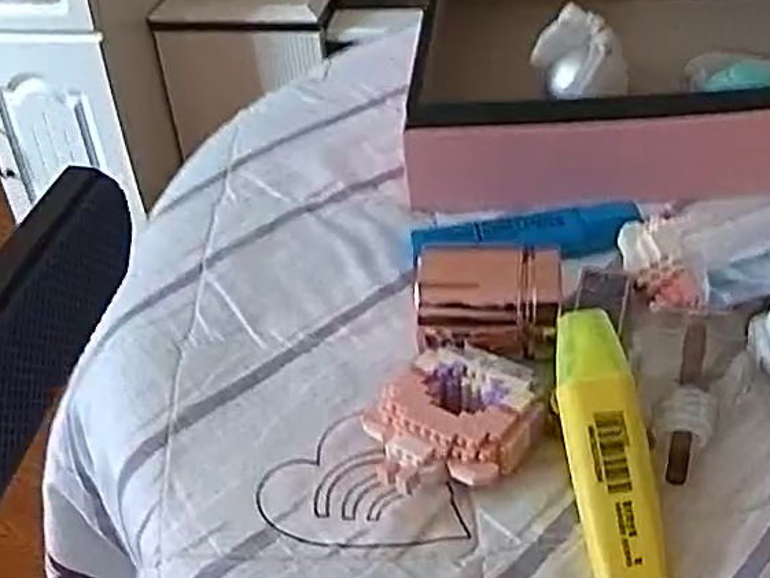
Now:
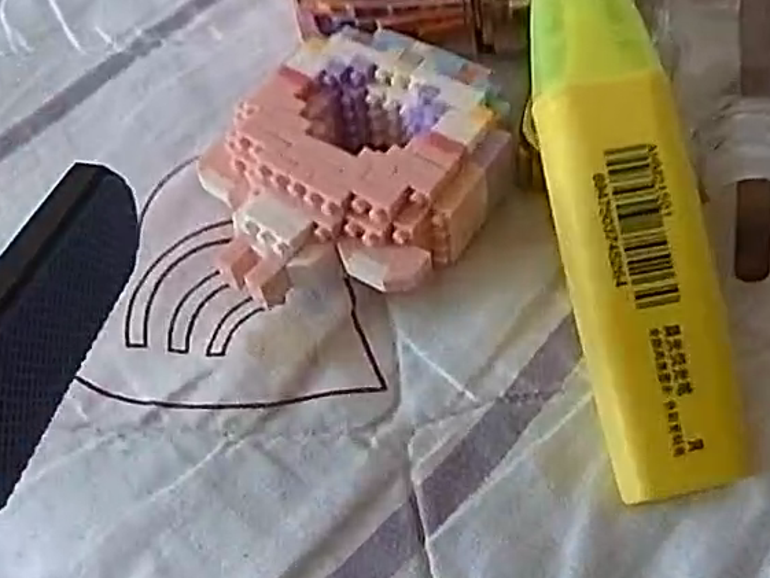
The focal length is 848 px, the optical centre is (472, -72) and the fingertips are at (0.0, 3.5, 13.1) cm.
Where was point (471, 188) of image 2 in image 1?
[521, 433]
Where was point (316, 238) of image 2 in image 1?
[435, 457]
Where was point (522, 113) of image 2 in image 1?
[550, 394]
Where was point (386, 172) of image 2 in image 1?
[475, 424]
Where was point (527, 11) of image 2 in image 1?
[554, 338]
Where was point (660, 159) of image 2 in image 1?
[625, 420]
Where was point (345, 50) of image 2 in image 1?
[448, 357]
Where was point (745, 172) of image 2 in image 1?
[677, 426]
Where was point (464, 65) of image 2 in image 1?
[517, 367]
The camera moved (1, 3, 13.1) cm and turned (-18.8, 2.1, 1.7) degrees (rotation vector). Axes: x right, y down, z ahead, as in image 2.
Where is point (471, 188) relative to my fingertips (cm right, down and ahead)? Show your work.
In image 1: (521, 433)
Lens distortion: too large to triangulate
Depth by eye ≈ 14.4 cm
Right of the camera ≈ 0.0 cm
Down from the camera ≈ 4.6 cm
Offset = (right, down, depth) - fingertips = (0.0, 4.6, 14.4) - (0.0, 3.5, 13.1) = (0.0, 1.1, 1.3) cm
If I closed now, would that point be between the fingertips? maybe
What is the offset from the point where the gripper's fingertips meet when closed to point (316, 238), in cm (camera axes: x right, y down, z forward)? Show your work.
In image 1: (435, 457)
Lens distortion: too large to triangulate
Depth by eye ≈ 13.8 cm
Right of the camera ≈ -2.7 cm
Down from the camera ≈ 5.4 cm
Offset = (right, down, depth) - fingertips = (-2.7, 5.4, 13.8) - (0.0, 3.5, 13.1) = (-2.7, 1.9, 0.7) cm
If I closed now, would that point be between the fingertips? no
